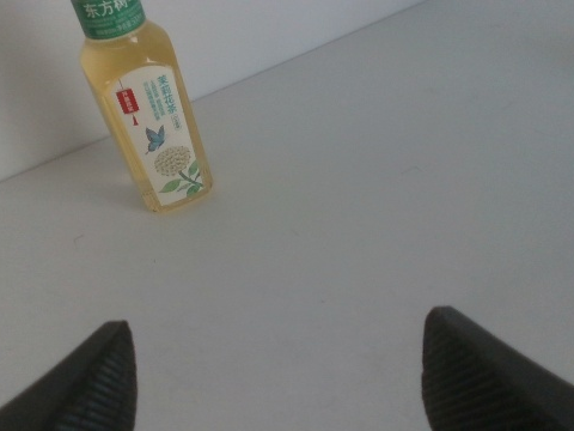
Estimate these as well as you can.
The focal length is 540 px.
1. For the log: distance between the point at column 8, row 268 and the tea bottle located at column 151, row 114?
17.5 cm.
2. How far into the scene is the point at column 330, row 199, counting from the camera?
43.3 cm.
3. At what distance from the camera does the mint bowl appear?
Not in view.
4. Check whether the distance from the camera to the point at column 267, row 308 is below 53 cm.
Yes.
